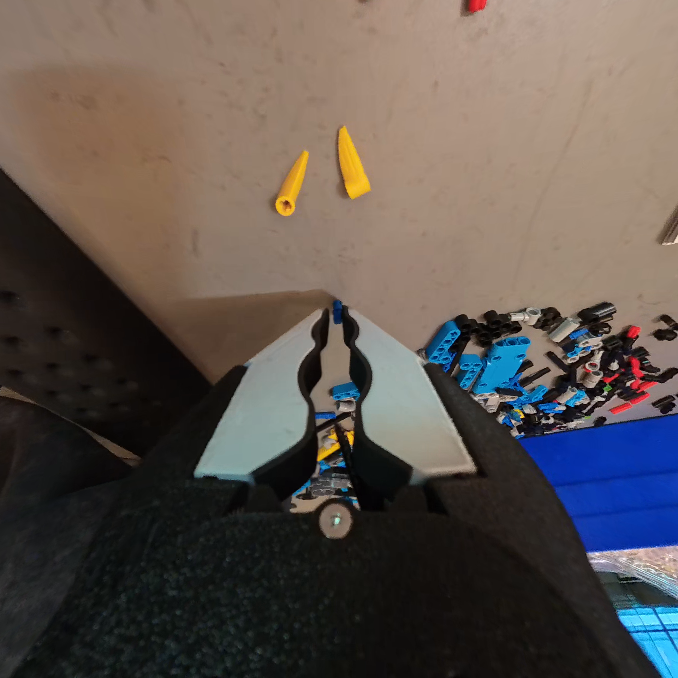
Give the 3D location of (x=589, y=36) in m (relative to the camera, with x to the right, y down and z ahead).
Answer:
(0.077, -0.093, 0.088)

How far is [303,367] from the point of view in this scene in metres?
0.094

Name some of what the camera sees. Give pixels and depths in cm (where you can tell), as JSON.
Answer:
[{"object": "small blue pin", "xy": [336, 307]}, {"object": "blue sheet", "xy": [605, 477], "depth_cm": 26.1}, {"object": "grey table", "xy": [477, 147], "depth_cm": 10.8}]

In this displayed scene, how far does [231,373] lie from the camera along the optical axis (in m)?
0.091

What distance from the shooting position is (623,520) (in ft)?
0.773

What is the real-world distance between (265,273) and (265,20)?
0.284 ft

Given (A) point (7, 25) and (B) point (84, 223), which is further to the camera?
(B) point (84, 223)

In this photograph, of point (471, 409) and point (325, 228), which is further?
point (325, 228)

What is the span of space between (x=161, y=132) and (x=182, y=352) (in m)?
0.121

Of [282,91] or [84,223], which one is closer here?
[282,91]

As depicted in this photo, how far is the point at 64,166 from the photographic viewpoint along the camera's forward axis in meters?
0.105

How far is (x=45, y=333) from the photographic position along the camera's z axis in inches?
5.42

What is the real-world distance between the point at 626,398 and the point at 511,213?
0.239 metres

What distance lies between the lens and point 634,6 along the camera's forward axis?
0.084 m

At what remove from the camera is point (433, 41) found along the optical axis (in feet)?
0.285

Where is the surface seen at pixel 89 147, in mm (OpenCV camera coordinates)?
(-89, -68, 101)

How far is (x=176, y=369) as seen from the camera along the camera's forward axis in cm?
17.8

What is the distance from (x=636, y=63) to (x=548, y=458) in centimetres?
30.8
